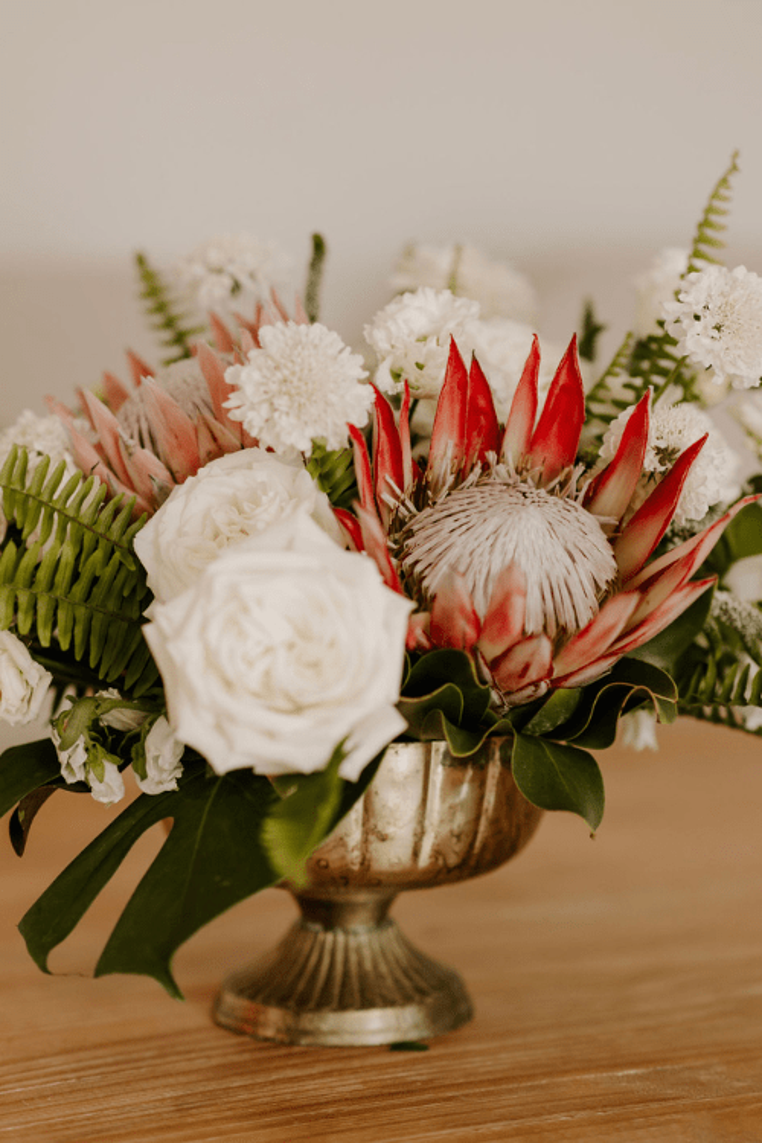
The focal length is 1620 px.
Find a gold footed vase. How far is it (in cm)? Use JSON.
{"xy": [357, 895], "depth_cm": 70.0}
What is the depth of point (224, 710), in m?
0.532
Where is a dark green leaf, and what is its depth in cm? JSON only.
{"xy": [195, 872], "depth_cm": 56.1}
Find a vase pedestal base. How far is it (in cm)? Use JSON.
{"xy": [343, 982], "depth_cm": 70.3}
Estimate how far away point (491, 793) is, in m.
0.655
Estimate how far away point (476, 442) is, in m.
0.643
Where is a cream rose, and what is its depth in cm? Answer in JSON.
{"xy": [282, 654], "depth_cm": 53.9}
